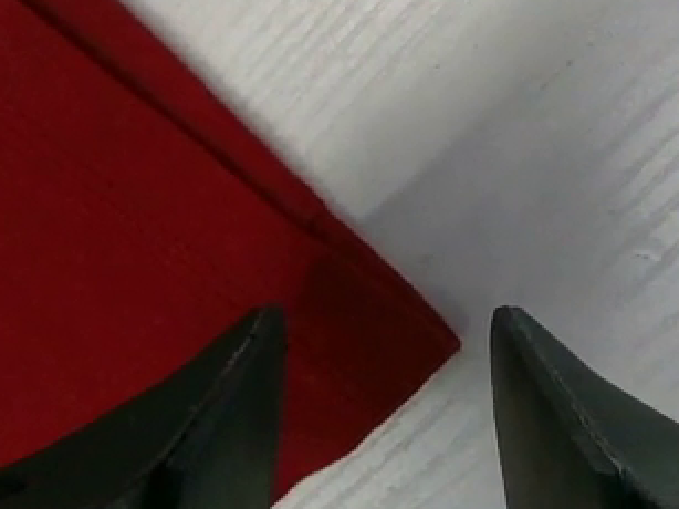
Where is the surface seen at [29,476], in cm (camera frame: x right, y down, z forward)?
(-2.8, 2.0, 8.0)

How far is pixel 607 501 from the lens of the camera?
0.07m

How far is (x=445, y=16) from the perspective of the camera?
0.471 ft

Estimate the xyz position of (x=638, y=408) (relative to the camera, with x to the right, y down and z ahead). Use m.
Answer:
(0.034, 0.017, 0.097)

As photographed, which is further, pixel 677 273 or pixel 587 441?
pixel 677 273

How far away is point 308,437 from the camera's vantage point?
0.558 ft

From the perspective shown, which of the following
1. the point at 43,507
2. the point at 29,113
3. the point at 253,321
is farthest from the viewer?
the point at 29,113

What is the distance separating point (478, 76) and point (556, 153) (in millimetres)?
19

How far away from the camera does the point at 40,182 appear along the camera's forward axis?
0.541 ft

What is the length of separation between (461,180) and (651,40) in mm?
39

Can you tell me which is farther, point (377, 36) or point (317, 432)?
point (317, 432)

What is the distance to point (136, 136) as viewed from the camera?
0.16 m

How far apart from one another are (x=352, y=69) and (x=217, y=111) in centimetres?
2.5

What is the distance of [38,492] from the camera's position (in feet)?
0.24

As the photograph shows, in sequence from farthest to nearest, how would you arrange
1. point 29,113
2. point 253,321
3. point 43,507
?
point 29,113 → point 253,321 → point 43,507

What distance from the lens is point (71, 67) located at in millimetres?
157

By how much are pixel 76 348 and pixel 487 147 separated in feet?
0.29

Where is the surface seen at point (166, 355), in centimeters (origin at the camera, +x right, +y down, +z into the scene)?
(-3.3, 1.9, 17.0)

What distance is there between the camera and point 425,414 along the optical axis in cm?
16.5

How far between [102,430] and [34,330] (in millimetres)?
87

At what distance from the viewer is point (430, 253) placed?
156 millimetres

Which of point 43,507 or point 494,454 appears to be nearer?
point 43,507

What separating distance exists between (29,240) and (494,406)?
0.09 metres
